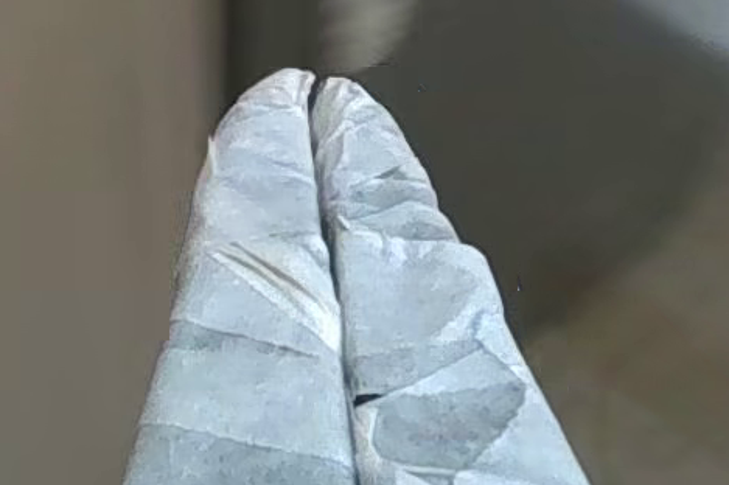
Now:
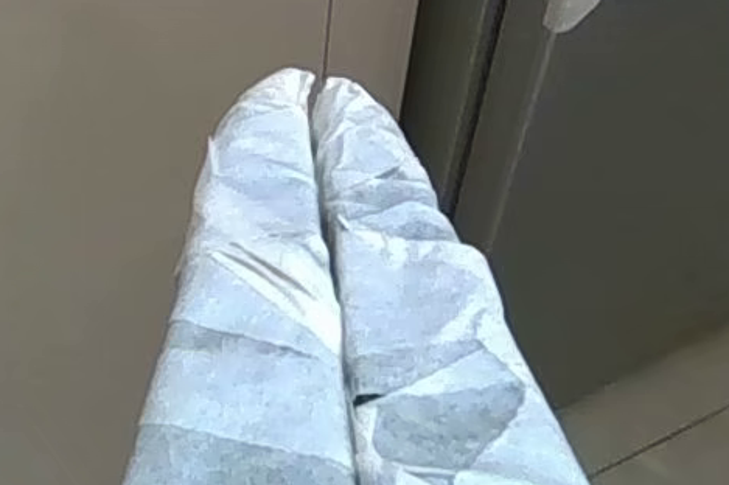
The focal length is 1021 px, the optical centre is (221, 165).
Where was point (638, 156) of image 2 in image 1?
[457, 168]
